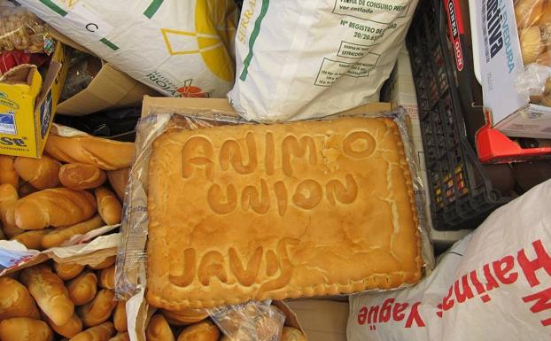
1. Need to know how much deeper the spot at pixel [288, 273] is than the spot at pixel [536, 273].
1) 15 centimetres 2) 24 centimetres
2
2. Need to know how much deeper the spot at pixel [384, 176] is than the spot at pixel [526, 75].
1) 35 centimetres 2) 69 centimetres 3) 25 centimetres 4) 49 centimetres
3
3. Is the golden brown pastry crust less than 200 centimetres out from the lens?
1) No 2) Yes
2
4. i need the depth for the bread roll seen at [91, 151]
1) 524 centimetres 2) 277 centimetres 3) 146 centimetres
3
